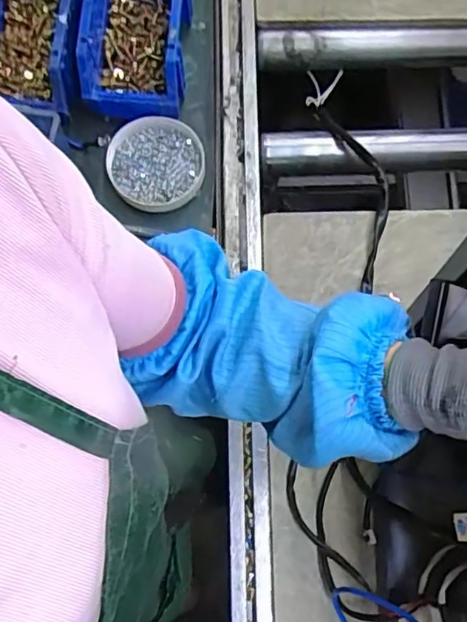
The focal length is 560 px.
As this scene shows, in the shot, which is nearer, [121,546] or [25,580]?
[25,580]

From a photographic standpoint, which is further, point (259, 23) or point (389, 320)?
point (259, 23)

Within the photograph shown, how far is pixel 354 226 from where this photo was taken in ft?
2.101

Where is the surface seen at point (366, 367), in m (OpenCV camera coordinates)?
(0.077, 0.034, 0.320)

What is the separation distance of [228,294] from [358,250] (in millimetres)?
313

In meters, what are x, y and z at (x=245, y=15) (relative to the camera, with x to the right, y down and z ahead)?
(0.017, -0.353, 0.740)

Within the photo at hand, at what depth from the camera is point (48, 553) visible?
241 mm

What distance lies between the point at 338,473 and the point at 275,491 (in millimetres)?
66

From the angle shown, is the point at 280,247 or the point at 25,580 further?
the point at 280,247

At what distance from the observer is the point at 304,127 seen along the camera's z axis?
738 millimetres

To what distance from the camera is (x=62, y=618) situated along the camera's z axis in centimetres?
24.7

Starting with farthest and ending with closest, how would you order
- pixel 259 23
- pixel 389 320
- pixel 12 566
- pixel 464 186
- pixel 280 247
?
pixel 464 186, pixel 259 23, pixel 280 247, pixel 389 320, pixel 12 566

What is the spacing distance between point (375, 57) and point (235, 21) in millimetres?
187

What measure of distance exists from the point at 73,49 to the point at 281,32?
0.874 feet

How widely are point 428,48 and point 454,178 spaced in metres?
0.252

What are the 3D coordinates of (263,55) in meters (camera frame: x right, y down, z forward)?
(0.040, -0.318, 0.760)

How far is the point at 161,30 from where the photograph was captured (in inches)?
26.28

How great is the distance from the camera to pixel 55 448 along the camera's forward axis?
0.246 metres

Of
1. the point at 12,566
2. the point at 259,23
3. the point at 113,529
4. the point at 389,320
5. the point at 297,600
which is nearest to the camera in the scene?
the point at 12,566

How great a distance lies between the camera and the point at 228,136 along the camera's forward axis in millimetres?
684

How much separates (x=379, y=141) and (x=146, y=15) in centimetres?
29.9

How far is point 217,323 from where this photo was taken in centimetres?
35.2

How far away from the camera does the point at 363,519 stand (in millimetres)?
533
